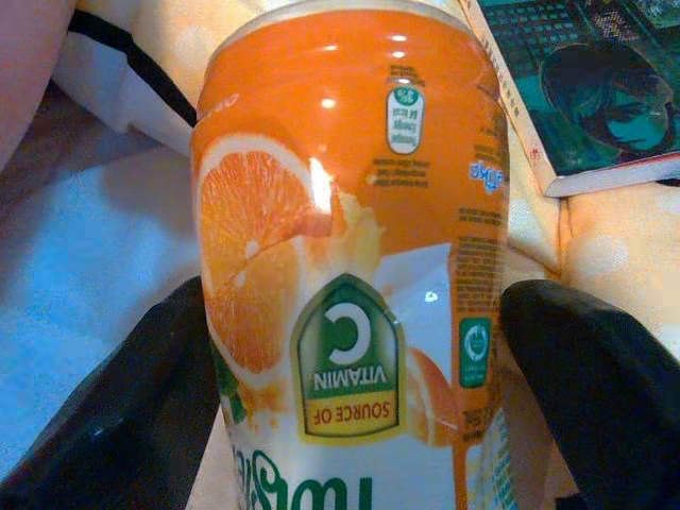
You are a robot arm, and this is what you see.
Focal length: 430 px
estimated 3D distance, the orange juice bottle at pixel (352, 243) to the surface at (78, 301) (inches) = 4.1
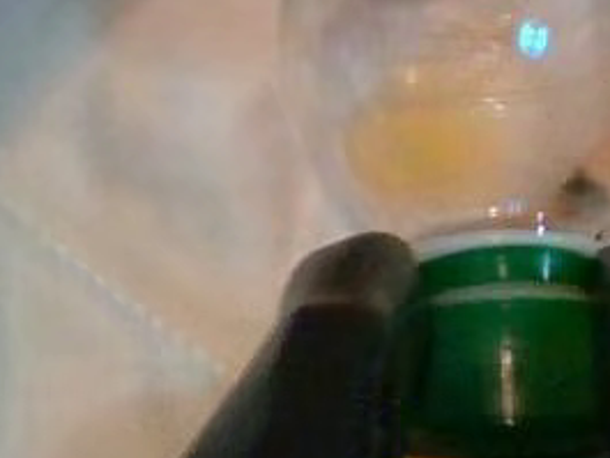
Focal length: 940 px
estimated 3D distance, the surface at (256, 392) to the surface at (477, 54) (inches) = 2.4
